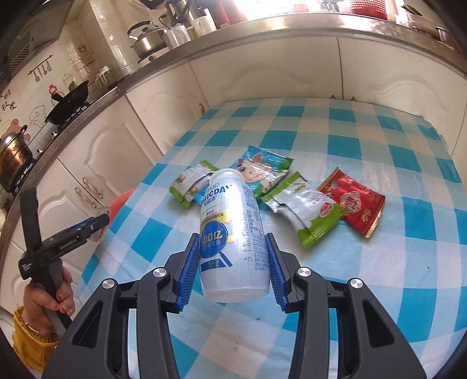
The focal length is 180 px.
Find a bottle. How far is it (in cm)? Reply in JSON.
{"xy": [234, 262], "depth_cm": 8.7}
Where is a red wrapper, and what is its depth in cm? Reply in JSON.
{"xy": [362, 204], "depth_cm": 15.1}
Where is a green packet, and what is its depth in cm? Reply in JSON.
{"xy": [312, 212], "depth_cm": 16.2}
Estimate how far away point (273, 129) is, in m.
0.313
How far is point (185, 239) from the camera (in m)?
0.209
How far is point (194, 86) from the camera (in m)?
0.484
